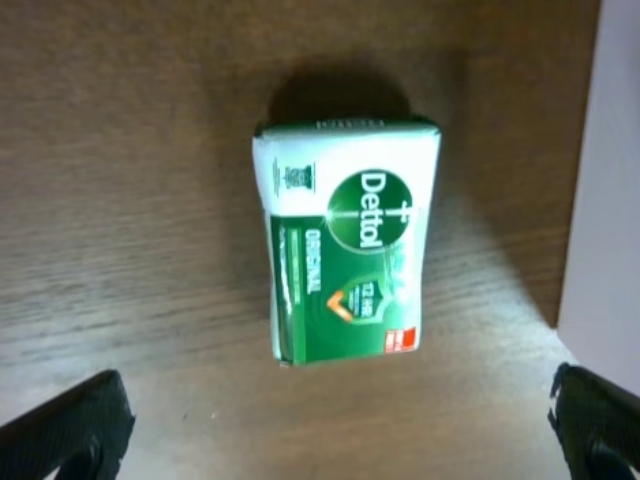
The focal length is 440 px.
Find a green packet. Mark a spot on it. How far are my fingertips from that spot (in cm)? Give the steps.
Where the fingertips would meet: pixel (342, 391), depth ≈ 9.5 cm
Green packet: pixel (343, 171), depth ≈ 13.2 cm
Ahead = object depth - fingertip depth = 13.2 - 9.5 = 3.7 cm
Right of the fingertips ≈ 0.0 cm
Down from the fingertips ≈ -5.3 cm
Distance = √(ahead² + right² + down²) = √(3.7² + 0.0² + (-5.3)²) = 6.5 cm
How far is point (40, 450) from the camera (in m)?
0.07
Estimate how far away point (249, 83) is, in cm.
14.5
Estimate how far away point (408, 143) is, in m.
0.13
